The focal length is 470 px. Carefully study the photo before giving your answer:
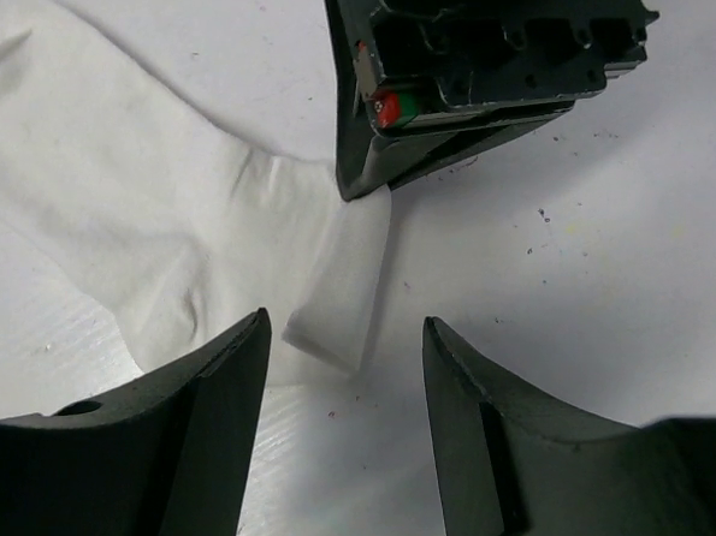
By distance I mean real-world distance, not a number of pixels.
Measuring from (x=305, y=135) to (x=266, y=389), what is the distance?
0.11 metres

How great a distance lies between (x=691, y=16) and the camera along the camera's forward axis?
0.20 metres

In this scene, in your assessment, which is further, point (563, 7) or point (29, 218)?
point (29, 218)

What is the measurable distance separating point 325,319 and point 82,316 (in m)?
0.10

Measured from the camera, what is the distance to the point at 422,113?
3.86 inches

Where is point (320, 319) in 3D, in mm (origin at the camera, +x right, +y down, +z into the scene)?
(-15, 21, 189)

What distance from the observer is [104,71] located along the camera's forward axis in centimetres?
21.1

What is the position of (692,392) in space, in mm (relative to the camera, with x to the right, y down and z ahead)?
(129, 48, 177)

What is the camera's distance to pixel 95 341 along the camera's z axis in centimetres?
19.3

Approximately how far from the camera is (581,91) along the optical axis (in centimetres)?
10.9

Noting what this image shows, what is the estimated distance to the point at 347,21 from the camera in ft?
0.34

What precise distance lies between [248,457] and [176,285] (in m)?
0.09

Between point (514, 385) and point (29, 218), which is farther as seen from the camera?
point (29, 218)

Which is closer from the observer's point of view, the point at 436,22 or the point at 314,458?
the point at 436,22

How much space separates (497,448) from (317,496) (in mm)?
135

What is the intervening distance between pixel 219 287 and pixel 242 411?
0.278 ft

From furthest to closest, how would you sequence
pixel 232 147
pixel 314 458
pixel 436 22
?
1. pixel 232 147
2. pixel 314 458
3. pixel 436 22

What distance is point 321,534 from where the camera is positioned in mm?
178

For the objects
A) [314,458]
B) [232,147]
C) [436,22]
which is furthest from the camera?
[232,147]

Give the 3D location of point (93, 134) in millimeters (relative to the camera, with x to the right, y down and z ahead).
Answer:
(-116, -59, 206)

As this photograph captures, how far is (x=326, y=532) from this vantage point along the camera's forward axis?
7.00 inches

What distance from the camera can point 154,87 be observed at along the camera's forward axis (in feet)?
0.68

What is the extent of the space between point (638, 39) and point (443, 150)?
5.7 centimetres
